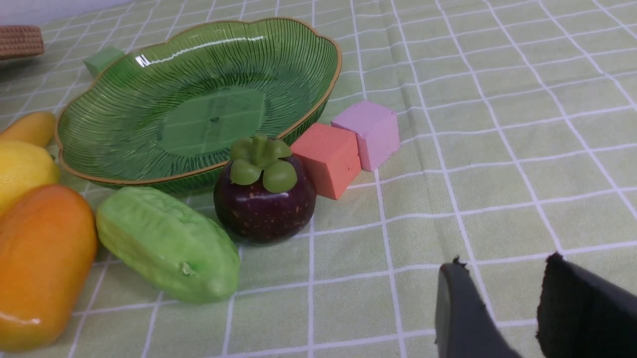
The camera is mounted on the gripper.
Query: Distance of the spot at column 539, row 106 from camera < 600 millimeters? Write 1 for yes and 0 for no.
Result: 1
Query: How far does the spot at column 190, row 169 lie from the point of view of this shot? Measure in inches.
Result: Around 14.5 inches.
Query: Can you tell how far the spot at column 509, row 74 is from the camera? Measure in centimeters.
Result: Around 38.1 centimeters.
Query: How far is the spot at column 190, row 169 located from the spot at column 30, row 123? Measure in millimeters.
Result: Around 178 millimeters.
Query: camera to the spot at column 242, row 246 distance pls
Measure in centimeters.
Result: Around 29.8 centimeters.
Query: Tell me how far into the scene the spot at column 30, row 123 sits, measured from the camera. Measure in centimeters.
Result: Around 42.0 centimeters.
